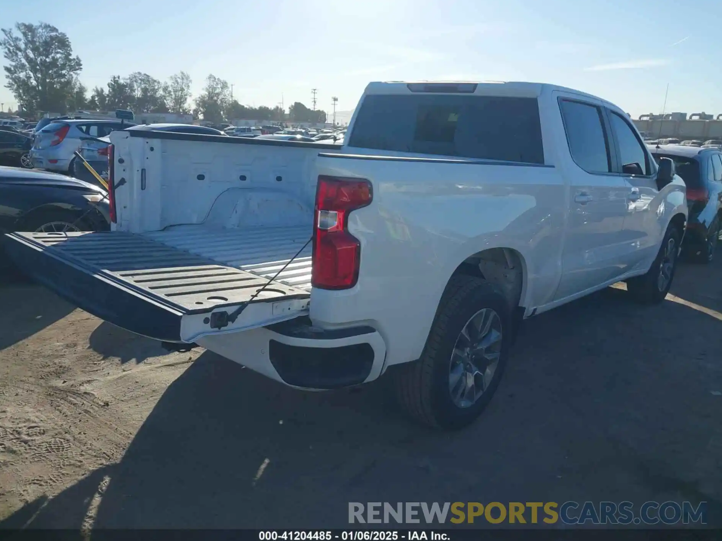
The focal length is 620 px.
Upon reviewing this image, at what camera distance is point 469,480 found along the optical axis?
11.0ft

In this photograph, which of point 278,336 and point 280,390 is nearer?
point 278,336

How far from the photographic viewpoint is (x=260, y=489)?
10.5 ft

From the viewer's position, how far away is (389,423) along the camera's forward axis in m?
3.95

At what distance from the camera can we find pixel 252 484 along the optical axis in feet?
10.6

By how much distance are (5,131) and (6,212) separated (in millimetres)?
16352

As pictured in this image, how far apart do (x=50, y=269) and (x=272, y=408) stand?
1601mm

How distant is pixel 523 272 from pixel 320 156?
183 cm

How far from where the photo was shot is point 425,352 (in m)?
3.41

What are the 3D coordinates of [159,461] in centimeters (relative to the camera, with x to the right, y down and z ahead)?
(-111, 105, 339)

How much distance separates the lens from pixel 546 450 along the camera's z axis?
146 inches

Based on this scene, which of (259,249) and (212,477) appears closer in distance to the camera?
(212,477)

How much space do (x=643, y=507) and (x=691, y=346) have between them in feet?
9.83

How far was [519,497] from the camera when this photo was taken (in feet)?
10.6

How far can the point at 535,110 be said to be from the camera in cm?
442

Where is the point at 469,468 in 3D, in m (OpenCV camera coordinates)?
(0.61, 1.12, 3.48)

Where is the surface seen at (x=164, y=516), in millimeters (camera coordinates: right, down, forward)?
(-940, 1179, 2945)

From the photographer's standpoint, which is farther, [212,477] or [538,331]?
[538,331]

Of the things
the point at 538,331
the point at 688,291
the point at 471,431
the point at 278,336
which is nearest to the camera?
the point at 278,336

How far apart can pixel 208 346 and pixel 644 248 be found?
15.5 feet

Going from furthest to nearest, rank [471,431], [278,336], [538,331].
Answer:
[538,331]
[471,431]
[278,336]

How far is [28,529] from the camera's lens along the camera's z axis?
2.82 metres

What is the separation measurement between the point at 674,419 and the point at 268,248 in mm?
3015
